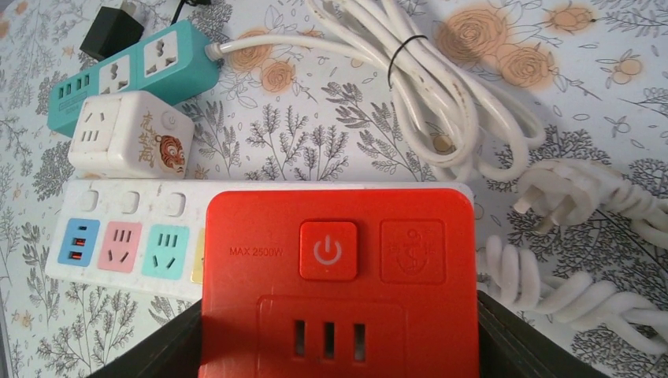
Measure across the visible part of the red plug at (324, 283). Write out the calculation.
Actual size ≈ 5.7 cm
Edge pixels: (203, 283), (475, 283)
Apparent size = 475 − 203 = 272 px
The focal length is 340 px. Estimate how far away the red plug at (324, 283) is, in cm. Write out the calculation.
Distance from the camera = focal length × actual size ÷ apparent size = 340 × 5.7 ÷ 272 = 7.1 cm
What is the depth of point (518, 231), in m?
0.183
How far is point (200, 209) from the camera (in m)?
0.220
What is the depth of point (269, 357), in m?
0.070
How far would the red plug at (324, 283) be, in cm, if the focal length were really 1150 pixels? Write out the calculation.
Distance from the camera = focal length × actual size ÷ apparent size = 1150 × 5.7 ÷ 272 = 24.1 cm
